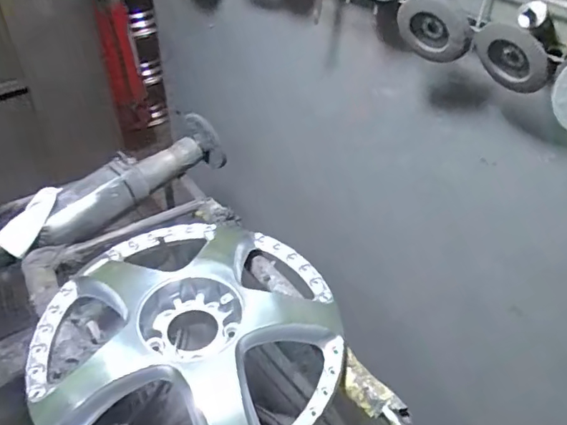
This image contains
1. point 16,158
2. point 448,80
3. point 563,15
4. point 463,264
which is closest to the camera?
point 563,15

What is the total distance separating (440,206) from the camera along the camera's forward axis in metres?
0.826

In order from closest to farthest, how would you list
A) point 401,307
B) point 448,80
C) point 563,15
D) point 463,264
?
point 563,15
point 448,80
point 463,264
point 401,307

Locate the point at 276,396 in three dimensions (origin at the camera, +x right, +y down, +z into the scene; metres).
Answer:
(-0.016, 0.469, 1.323)

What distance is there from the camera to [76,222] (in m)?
0.861

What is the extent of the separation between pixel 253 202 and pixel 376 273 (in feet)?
0.938

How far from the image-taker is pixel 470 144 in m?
0.719

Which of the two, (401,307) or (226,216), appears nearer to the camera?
(226,216)

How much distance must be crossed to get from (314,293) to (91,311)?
12.79 inches

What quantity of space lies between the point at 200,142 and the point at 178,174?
0.085 meters

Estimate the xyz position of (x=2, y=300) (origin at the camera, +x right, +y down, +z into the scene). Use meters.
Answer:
(-0.764, 0.237, 1.418)

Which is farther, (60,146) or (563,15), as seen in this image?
(60,146)

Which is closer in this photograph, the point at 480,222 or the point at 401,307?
the point at 480,222

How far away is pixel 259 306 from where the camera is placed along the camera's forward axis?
2.313ft

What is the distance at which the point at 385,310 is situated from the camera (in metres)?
1.042

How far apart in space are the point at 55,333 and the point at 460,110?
63.0 cm

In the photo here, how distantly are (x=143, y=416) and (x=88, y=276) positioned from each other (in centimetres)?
40.3

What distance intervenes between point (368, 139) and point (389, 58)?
0.572ft

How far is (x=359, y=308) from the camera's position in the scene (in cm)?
106.4

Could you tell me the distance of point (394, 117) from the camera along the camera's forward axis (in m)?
0.798

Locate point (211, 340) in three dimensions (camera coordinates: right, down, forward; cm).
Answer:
(-10.0, 17.8, 71.8)

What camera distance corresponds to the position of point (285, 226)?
1037 millimetres

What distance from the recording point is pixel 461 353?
926 millimetres
